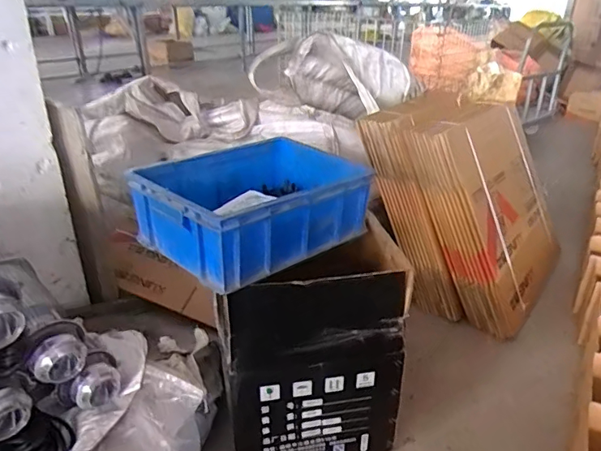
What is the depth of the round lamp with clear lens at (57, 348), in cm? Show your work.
Endpoints: (57, 321), (57, 384)
Real size ~ 11.3 cm
Size in the image = 384 - 321 = 63 px
Focal length ~ 490 px
Depth = focal length * real size / size in the image = 490 * 11.3 / 63 = 87.9 cm
